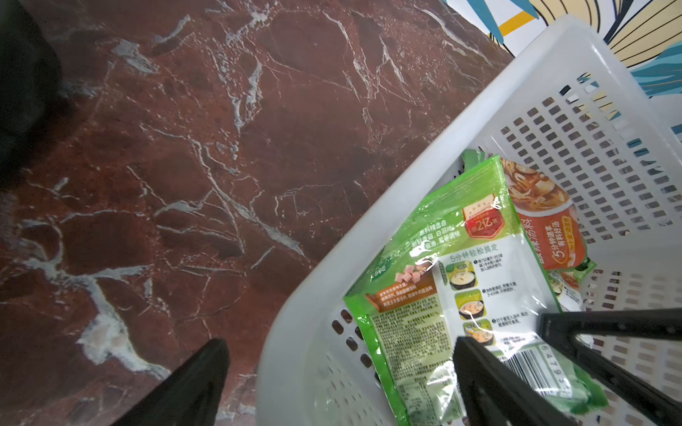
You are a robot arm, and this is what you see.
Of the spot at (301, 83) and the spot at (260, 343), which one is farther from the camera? The spot at (301, 83)
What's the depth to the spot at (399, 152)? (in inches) 9.4 inches
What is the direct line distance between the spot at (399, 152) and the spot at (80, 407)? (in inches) 10.8 inches
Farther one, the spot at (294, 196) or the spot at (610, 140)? The spot at (610, 140)
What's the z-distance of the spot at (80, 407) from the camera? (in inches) 5.0 inches
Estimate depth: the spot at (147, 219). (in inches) 6.2 inches
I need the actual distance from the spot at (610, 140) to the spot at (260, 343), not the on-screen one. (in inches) 13.7 inches
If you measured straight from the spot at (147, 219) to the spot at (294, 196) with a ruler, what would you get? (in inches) 3.9 inches
